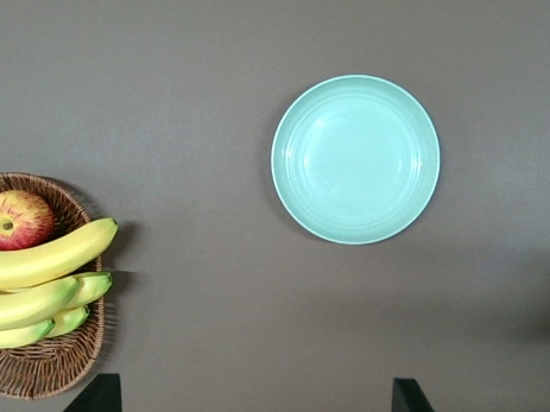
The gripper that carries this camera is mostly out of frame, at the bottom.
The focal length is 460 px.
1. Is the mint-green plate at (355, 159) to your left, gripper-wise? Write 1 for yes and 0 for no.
0
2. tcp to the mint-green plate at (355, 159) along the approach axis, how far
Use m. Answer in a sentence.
To be level with the mint-green plate at (355, 159), the gripper must still advance 0.409 m.
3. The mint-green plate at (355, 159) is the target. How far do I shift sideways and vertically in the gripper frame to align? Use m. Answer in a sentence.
It's 0.094 m to the right and 0.112 m up in the gripper's frame.
